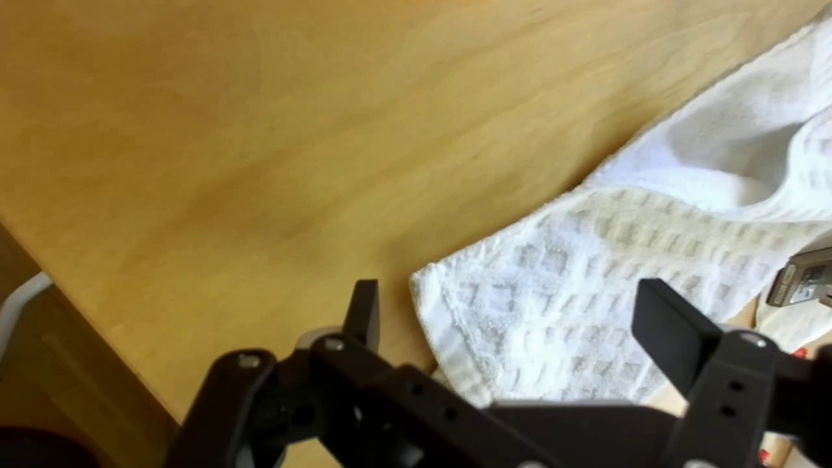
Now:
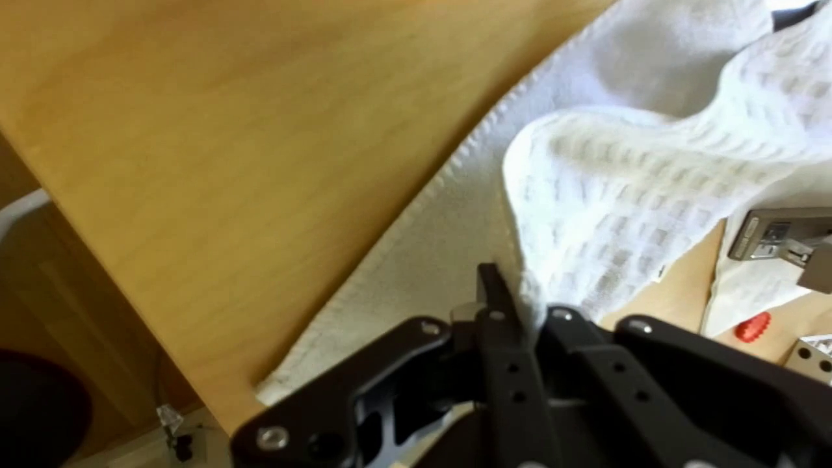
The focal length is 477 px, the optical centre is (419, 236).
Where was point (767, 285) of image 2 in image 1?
[803, 323]
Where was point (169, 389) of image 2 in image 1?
hidden
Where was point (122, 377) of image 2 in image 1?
[132, 441]
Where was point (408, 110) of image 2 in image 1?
[473, 225]
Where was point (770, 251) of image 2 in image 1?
[807, 294]
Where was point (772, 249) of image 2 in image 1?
[808, 293]
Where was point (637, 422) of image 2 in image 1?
on the gripper
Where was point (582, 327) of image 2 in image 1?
on the gripper
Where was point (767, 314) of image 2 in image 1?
[803, 350]
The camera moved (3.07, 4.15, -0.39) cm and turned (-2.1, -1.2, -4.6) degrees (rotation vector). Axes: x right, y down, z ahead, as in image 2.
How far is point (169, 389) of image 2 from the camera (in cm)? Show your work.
Same point in image 1: hidden, so can't triangulate
Estimated depth ≈ 113.5 cm
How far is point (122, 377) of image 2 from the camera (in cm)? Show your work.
Same point in image 1: (132, 441)
Lens distortion: small
Corrected for the turn = (132, 441) rotated by (2.1, 1.2, 4.6) degrees = (135, 396)
Shift in y = 396 - 377 = 19 px
Pixels from centre = 396 - 236 = 160 px
Depth = (focal length · move down - pixels from centre · move ahead) / shift = (477 · 4.15 - 160 · (-0.39)) / 19 = (1979.55 - (-62.4)) / 19 = 2041.95 / 19 = 107.5 cm
